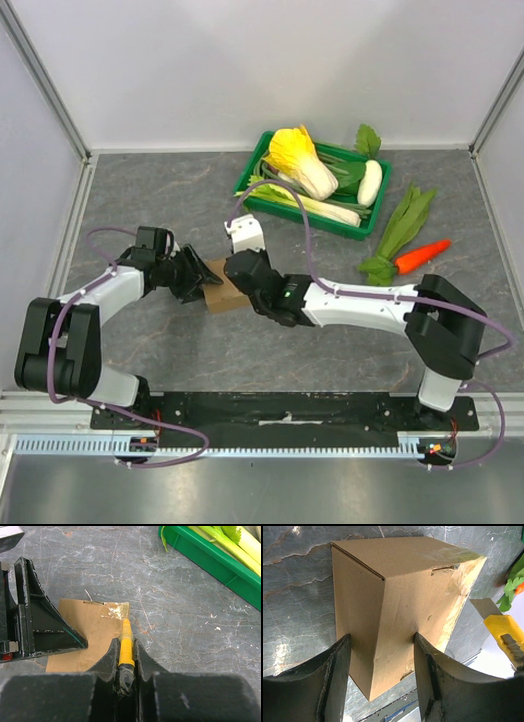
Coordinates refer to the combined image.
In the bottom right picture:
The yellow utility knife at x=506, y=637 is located 10.0 centimeters from the end effector's fingertips.
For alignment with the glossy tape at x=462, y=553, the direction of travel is right.
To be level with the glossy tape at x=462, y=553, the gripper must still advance 4.1 centimeters.
